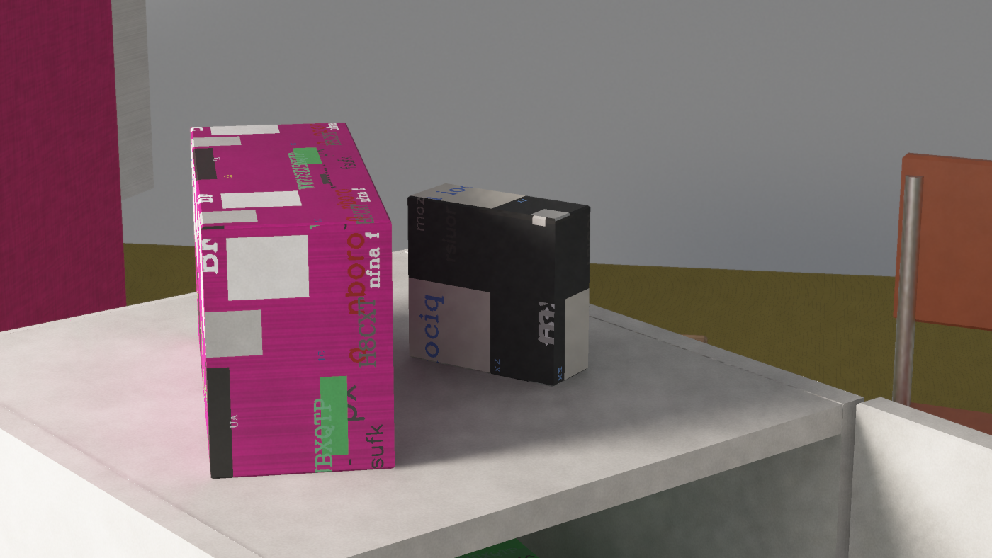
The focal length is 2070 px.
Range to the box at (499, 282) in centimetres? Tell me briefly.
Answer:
From the viewpoint of this photo, the box at (499, 282) is 85.0 cm away.
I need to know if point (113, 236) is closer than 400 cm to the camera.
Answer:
yes
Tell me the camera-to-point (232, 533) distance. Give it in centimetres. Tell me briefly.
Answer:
Relative to the camera, point (232, 533) sits at a depth of 70.2 cm.
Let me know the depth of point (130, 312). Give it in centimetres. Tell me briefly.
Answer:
Measured from the camera, point (130, 312) is 94.7 cm away.
